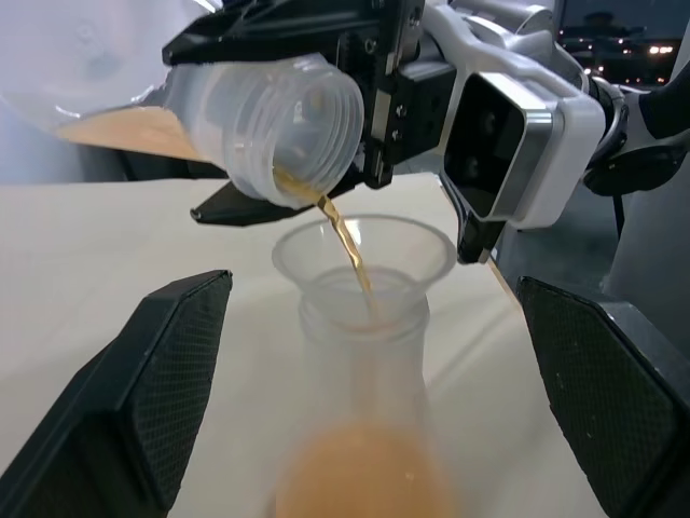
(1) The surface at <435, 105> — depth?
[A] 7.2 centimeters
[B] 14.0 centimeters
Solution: B
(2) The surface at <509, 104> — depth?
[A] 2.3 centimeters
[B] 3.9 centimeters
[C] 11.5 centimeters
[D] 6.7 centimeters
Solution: C
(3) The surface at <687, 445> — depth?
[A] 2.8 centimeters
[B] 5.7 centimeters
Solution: B
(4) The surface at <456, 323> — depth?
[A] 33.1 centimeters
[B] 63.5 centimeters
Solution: A
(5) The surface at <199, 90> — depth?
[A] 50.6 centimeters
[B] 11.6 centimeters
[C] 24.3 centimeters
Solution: B
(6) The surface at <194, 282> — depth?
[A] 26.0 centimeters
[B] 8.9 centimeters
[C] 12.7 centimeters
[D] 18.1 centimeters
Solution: B
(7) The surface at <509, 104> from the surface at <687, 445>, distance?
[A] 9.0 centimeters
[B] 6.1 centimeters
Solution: A
